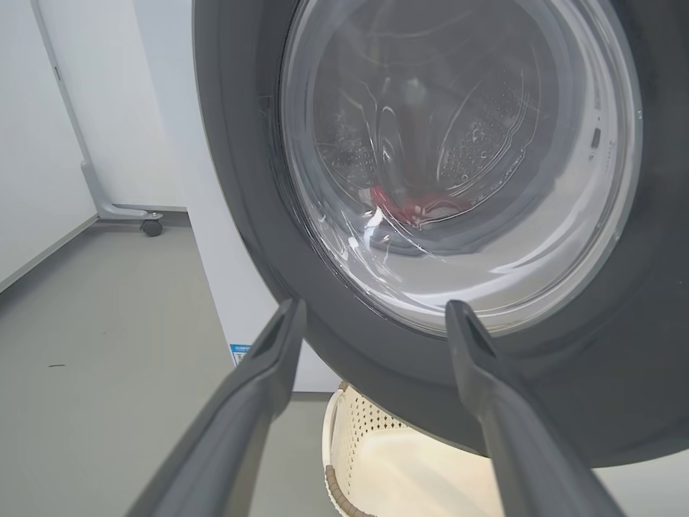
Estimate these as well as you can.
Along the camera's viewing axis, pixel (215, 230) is 44.2 cm out.
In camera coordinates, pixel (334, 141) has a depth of 41.5 cm.
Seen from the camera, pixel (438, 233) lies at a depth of 44.6 cm.
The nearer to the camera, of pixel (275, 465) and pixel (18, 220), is pixel (275, 465).
